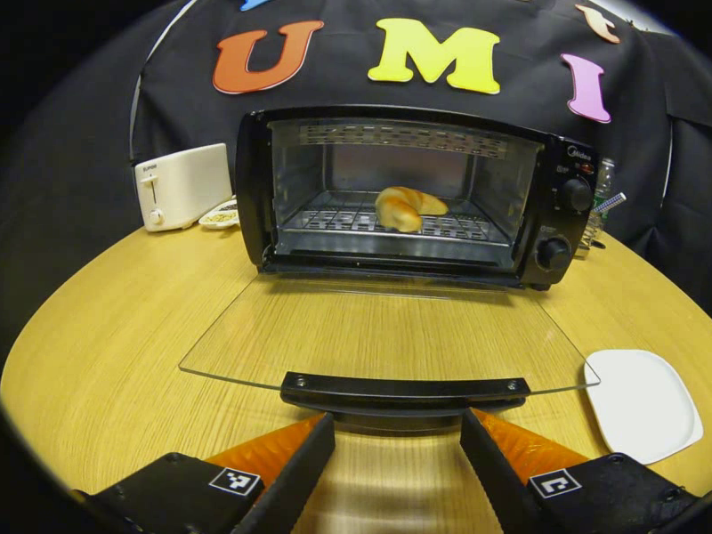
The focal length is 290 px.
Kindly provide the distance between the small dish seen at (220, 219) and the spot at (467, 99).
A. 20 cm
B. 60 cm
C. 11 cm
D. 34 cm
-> B
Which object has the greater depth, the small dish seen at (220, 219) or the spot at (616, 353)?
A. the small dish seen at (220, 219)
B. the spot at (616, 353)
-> A
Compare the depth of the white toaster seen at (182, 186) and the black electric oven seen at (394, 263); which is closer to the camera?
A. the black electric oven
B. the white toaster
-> A
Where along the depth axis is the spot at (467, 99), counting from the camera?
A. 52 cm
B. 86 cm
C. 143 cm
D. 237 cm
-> A
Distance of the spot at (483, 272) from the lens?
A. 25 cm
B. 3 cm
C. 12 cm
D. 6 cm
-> A
